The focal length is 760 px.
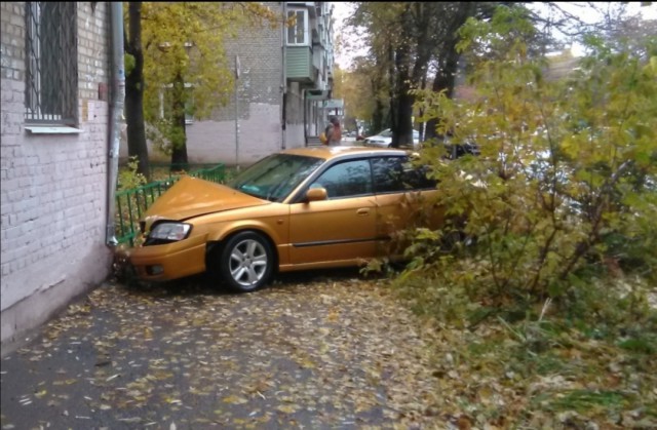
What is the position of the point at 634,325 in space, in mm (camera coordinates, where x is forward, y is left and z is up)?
(5891, -2360, -854)

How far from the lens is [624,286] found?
6.25 metres

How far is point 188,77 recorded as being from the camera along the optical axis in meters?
5.17

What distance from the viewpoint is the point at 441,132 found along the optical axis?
6.73 meters

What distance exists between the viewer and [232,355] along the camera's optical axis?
524 centimetres

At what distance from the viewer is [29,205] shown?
130 inches

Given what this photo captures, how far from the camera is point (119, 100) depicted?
469cm

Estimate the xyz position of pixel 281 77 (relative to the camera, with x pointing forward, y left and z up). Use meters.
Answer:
(5.52, 0.34, 0.99)

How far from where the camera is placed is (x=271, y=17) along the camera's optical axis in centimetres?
430

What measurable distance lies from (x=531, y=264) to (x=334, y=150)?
266 centimetres

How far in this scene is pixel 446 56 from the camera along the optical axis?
5781 mm

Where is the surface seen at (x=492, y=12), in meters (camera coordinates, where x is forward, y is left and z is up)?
(3.69, -0.79, 0.97)

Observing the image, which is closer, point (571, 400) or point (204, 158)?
point (571, 400)

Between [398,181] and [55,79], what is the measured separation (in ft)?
16.4

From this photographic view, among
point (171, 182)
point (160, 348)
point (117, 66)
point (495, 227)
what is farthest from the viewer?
point (171, 182)

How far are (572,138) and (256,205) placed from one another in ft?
9.99

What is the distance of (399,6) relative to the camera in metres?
3.10

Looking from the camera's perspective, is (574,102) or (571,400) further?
(574,102)

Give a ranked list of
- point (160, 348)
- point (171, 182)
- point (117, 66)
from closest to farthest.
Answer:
point (117, 66)
point (160, 348)
point (171, 182)

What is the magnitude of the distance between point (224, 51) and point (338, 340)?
2402 millimetres

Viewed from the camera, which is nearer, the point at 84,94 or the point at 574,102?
the point at 84,94

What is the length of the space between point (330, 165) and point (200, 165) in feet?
13.2

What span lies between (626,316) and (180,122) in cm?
412
